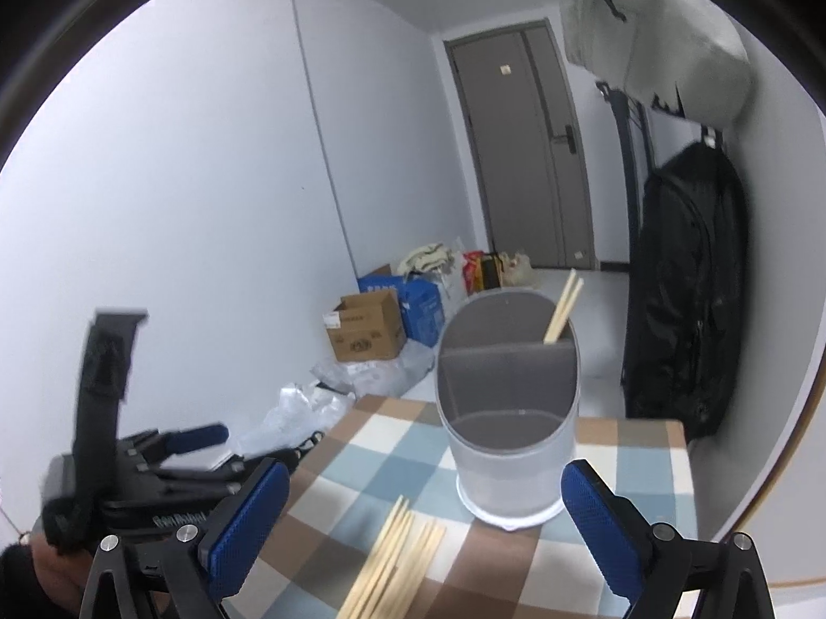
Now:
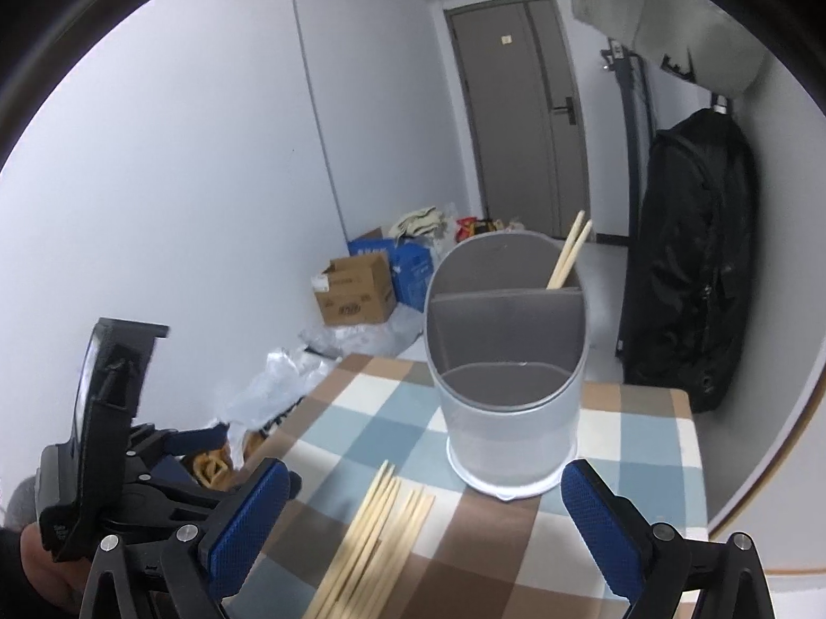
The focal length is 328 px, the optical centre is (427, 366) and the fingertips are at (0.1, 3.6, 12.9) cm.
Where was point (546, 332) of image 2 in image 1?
[544, 382]
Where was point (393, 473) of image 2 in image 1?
[408, 507]
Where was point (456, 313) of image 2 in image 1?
[464, 366]
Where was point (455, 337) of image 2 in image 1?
[463, 387]
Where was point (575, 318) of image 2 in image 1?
[569, 370]
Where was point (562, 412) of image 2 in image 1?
[559, 451]
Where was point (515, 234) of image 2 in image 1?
[515, 291]
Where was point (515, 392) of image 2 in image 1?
[516, 437]
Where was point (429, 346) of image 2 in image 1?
[439, 392]
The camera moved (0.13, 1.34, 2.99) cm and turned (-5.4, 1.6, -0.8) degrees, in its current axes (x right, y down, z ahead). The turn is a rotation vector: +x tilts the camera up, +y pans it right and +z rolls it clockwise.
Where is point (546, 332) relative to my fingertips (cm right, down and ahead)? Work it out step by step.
In image 1: (544, 382)
Lens distortion: too large to triangulate
Depth by eye ~ 22.0 cm
Right of the camera ~ 8.4 cm
Down from the camera ~ -2.4 cm
From the fingertips = (right, down, depth) - fingertips = (8.4, -2.4, 22.0) - (0.1, 3.6, 12.9) = (8.3, -6.0, 9.1) cm
Between the fingers? no
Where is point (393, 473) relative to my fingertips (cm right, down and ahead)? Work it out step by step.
In image 1: (408, 507)
Lens distortion: small
With the camera's turn undone = (408, 507) rotated by (5.4, -1.6, 0.8) degrees = (398, 472)
Parallax in x = 398 - 393 = 5 px, too small to triangulate
Depth by eye ~ 28.5 cm
Right of the camera ~ -3.1 cm
Down from the camera ~ 9.7 cm
From the fingertips = (right, down, depth) - fingertips = (-3.1, 9.7, 28.5) - (0.1, 3.6, 12.9) = (-3.2, 6.1, 15.6) cm
Between the fingers? no
